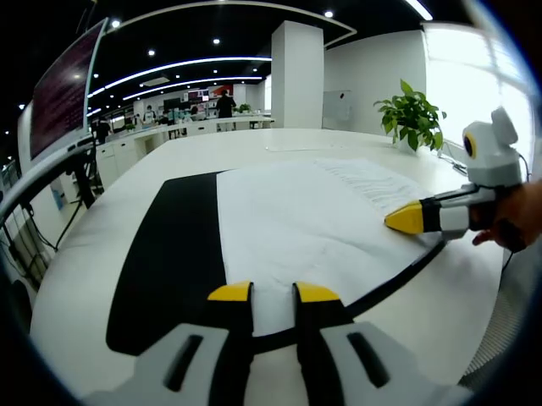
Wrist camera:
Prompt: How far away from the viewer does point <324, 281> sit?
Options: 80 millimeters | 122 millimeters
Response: 122 millimeters

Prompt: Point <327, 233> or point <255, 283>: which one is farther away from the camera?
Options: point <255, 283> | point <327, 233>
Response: point <327, 233>

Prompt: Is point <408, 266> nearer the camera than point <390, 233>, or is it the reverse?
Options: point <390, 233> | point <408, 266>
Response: point <408, 266>

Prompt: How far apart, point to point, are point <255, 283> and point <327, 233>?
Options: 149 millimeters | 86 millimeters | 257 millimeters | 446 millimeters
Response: 86 millimeters

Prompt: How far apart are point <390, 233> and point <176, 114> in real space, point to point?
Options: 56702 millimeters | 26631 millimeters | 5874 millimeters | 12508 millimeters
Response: 5874 millimeters

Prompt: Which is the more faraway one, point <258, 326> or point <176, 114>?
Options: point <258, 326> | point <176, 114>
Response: point <176, 114>

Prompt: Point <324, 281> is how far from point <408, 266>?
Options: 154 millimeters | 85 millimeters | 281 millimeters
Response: 85 millimeters

